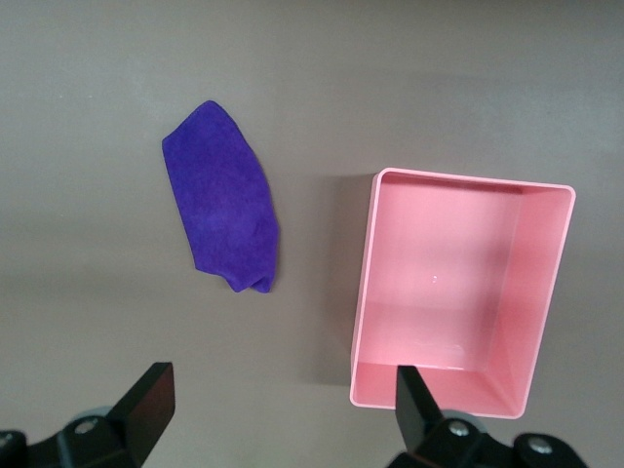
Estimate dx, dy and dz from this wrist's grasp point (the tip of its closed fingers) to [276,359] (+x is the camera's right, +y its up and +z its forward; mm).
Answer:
(-50, -139, 442)

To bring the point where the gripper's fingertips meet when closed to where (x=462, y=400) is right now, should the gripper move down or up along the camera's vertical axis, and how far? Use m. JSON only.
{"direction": "down", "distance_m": 0.173}

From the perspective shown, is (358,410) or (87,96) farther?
(358,410)

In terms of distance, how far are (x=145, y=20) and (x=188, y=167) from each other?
0.660 feet

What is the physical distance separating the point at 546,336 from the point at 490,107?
14.40 inches

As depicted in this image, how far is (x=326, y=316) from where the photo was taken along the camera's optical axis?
589 millimetres

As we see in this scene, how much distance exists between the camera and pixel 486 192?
0.546m

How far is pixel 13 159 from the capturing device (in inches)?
21.41

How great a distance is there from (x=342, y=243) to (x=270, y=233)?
10.8 cm

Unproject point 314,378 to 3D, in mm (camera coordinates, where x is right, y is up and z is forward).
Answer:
(0, -233, 611)

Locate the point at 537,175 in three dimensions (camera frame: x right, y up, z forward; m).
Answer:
(0.323, 0.086, 0.542)

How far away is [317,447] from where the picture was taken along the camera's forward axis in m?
0.638

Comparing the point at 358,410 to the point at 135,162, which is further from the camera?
the point at 358,410

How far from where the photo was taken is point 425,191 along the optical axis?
54.7cm

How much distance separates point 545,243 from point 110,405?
0.713m

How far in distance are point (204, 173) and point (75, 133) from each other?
192 mm

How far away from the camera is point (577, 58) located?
0.510 meters

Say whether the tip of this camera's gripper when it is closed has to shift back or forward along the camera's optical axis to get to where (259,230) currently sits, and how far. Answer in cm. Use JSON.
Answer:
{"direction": "forward", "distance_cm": 38.8}

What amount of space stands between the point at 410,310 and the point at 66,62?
0.609m

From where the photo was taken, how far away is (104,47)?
20.17 inches

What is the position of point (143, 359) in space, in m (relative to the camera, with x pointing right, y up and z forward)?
(-0.276, -0.201, 0.607)

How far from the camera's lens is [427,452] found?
0.093 m

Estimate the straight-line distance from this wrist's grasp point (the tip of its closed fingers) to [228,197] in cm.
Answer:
41.6

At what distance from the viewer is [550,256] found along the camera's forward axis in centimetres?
48.1

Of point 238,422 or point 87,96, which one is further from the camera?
point 238,422
